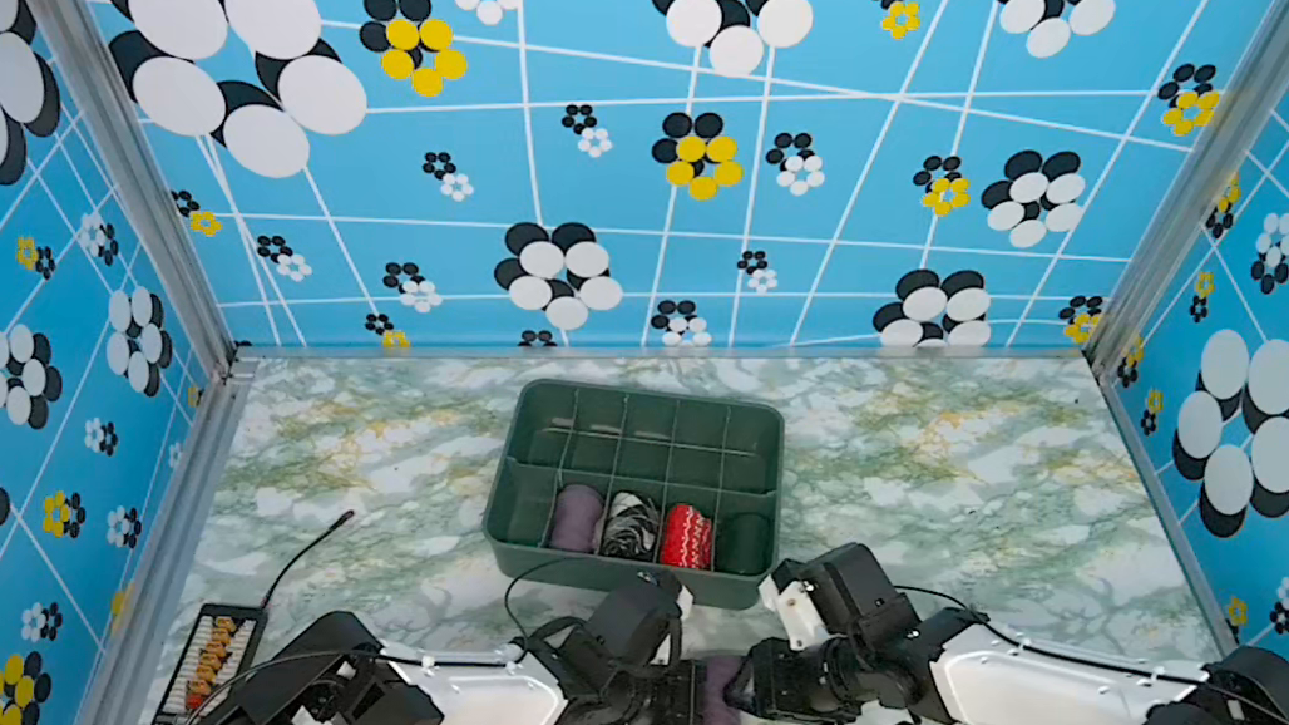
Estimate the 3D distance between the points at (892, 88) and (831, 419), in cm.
39.2
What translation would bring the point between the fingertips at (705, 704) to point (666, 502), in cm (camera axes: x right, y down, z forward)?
-3.2, -19.2, 8.9
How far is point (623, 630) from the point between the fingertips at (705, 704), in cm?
22.7
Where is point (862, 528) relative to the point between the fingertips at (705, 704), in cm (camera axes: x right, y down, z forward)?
19.5, -15.8, 14.5
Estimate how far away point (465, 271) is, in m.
1.174
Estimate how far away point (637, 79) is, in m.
0.976
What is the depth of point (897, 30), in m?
0.934
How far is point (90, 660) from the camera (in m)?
0.996
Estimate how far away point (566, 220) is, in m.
1.122
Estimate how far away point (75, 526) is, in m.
0.954
